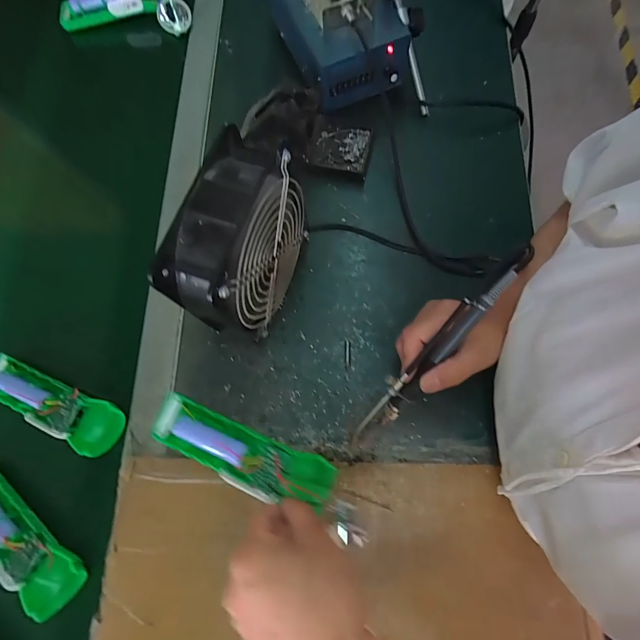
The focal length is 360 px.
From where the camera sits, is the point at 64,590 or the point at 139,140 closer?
the point at 64,590

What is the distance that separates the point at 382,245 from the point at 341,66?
0.622 ft

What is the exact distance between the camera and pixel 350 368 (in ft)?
1.225

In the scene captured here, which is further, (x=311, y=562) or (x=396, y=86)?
(x=396, y=86)

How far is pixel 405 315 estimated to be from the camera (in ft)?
1.265

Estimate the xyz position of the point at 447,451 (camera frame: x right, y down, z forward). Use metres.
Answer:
(0.125, 0.129, 0.342)

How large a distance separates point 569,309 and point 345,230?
246mm

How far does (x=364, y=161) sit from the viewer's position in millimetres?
428

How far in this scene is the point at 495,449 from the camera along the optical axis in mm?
334

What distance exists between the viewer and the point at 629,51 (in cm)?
97.0

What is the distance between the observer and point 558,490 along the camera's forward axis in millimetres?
224

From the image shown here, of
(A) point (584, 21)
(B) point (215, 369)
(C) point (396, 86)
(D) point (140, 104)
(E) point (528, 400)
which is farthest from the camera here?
(A) point (584, 21)

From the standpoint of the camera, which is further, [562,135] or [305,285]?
[562,135]

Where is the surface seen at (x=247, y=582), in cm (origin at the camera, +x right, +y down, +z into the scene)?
(-4.3, 15.8, 21.4)

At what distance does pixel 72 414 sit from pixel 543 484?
1.348 feet

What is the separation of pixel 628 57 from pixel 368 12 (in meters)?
1.122

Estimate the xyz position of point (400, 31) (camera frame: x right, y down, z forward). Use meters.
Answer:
(0.083, -0.290, 0.369)

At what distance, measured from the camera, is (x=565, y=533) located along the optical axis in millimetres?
222

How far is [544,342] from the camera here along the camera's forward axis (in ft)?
0.844

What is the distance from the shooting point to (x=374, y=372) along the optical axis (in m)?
0.369

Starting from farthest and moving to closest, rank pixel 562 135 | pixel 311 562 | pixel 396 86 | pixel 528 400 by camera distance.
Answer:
pixel 562 135, pixel 396 86, pixel 528 400, pixel 311 562

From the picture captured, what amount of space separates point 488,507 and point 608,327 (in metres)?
0.195

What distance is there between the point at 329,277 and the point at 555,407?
25.1cm
